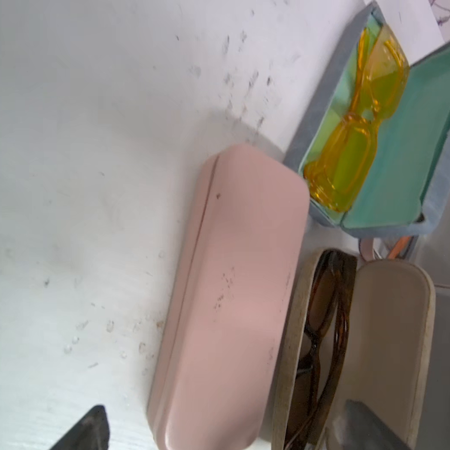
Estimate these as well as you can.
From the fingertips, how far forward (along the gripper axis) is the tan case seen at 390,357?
0.089 m
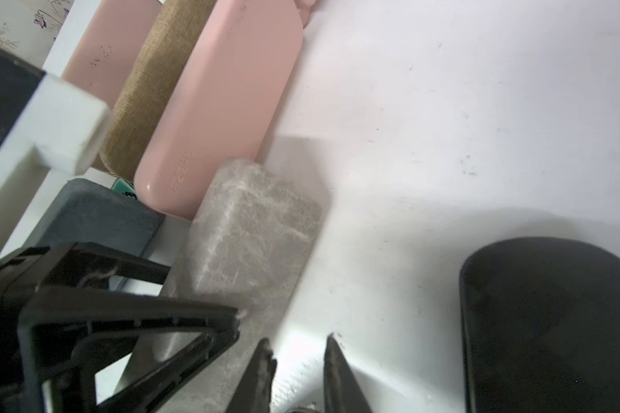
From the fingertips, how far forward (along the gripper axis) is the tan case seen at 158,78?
0.153 m
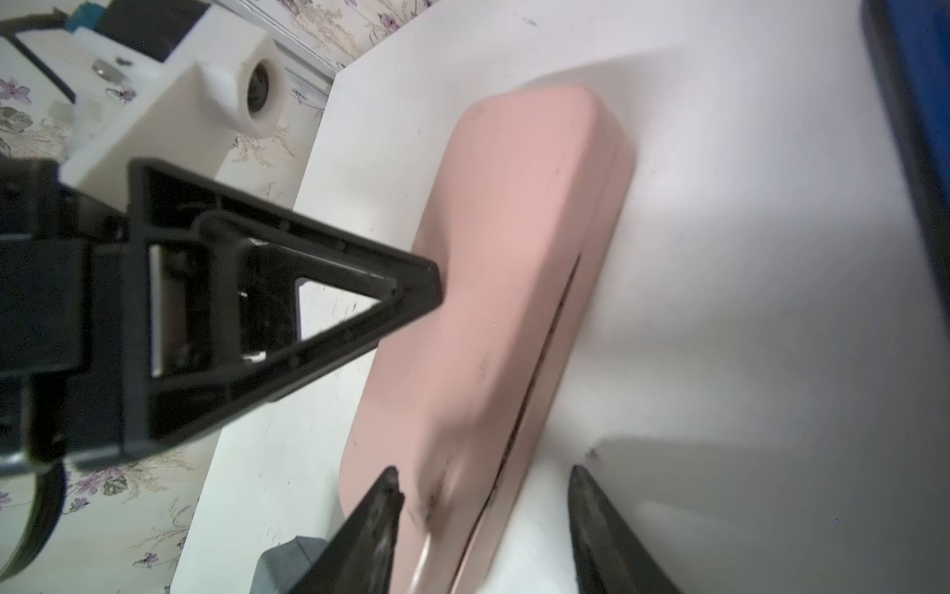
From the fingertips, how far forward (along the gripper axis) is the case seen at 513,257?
0.026 m
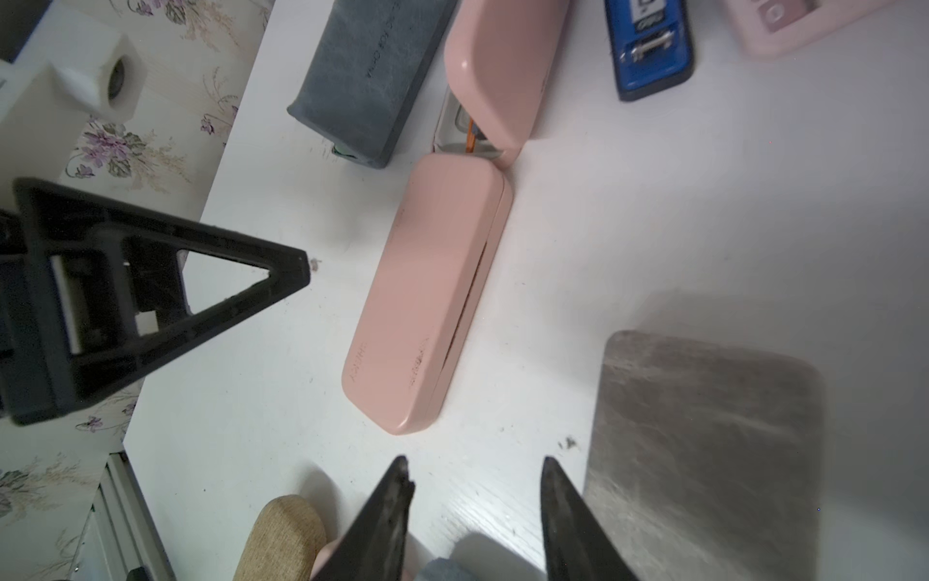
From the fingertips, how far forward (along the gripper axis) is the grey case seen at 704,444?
0.015 m
